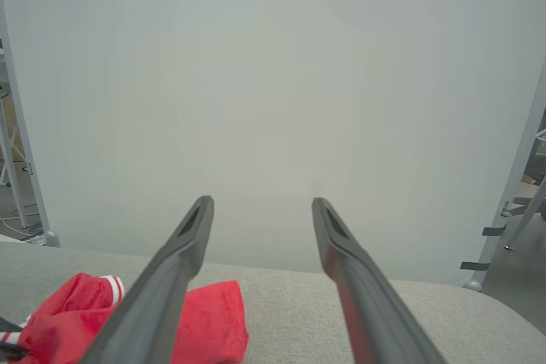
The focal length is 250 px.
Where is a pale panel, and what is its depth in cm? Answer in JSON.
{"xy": [275, 127], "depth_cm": 55.3}
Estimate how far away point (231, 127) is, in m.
0.569
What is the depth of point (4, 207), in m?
1.511
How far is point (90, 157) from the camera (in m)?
0.653
